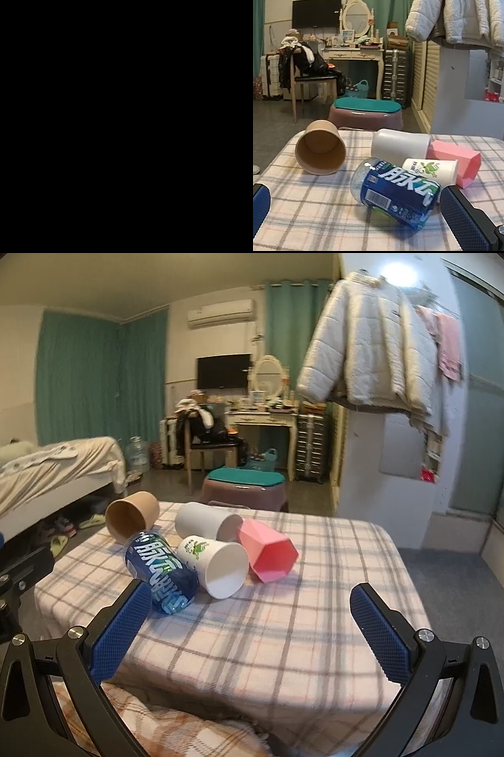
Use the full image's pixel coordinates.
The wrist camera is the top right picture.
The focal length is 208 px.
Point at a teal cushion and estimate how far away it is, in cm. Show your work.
Position in the image: (367, 105)
Opposite edges: (335, 102), (401, 108)
Apparent size = sqrt((401 - 335)^2 + (108 - 102)^2) = 66 px
Real size: about 30.9 cm
Distance = focal length * real size / apparent size = 208 * 30.9 / 66 = 97.4 cm
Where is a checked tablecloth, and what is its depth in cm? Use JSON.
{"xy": [328, 234], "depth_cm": 24.0}
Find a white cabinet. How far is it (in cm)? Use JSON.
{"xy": [470, 92], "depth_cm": 132.0}
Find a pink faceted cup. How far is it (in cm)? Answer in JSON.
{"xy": [467, 159], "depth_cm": 30.2}
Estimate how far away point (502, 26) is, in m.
0.811
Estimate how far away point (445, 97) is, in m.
1.267
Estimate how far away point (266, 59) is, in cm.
257.6
